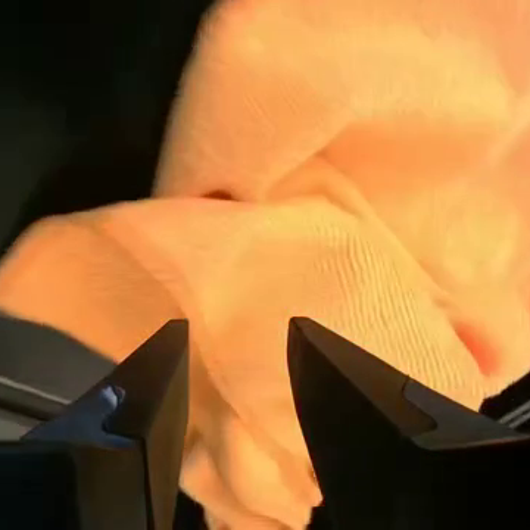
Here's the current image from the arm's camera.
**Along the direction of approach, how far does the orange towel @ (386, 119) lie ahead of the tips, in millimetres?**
41

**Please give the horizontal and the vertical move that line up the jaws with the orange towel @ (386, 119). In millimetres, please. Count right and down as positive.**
39, -47

